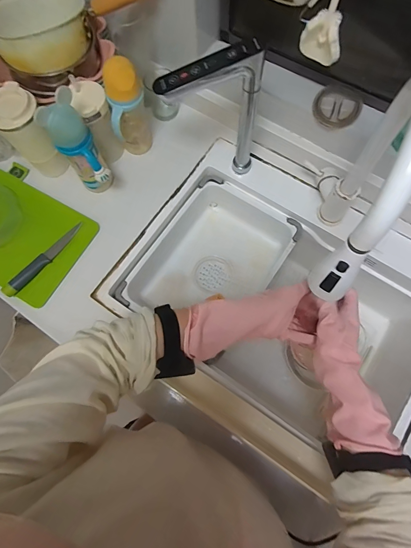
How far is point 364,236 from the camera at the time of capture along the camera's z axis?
12.81 inches

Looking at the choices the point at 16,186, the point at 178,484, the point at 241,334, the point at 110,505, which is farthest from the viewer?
the point at 16,186

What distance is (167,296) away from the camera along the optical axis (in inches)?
29.35

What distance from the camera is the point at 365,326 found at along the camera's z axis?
81.0 centimetres

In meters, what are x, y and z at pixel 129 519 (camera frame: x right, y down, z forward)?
(-0.060, 0.195, 0.254)

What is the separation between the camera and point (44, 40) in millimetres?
578

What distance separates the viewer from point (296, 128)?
0.763m

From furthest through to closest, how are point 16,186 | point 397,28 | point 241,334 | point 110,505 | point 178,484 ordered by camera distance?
point 16,186
point 397,28
point 241,334
point 178,484
point 110,505

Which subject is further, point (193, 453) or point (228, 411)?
point (228, 411)

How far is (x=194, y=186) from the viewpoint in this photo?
0.713 m

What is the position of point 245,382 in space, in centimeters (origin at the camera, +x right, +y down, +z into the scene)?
(10.6, 28.6, 84.2)

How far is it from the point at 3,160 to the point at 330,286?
770 millimetres

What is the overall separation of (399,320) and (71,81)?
2.854 feet

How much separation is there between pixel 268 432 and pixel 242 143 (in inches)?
21.14

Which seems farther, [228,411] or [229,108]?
[229,108]

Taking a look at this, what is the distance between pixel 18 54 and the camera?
595 mm

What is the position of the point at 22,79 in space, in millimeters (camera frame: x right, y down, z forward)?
(-375, -400, 654)

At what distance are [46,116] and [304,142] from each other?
0.482 metres

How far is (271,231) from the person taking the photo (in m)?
0.792

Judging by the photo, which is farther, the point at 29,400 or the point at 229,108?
the point at 229,108

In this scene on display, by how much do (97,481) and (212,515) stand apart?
123 mm

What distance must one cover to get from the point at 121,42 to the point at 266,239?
519 mm

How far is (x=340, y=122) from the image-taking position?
0.580 m
